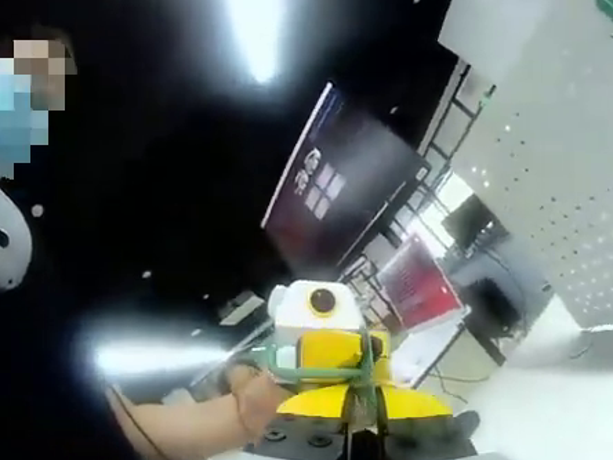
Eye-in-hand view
which farther the spot at (196,357) or the spot at (526,35) ... the spot at (196,357)
the spot at (526,35) to the spot at (372,15) dist ... 1.37 metres
spatial distance the spot at (318,321) to the spot at (166,126) ... 2.29 metres
camera range to the spot at (166,126) ... 2.02 metres
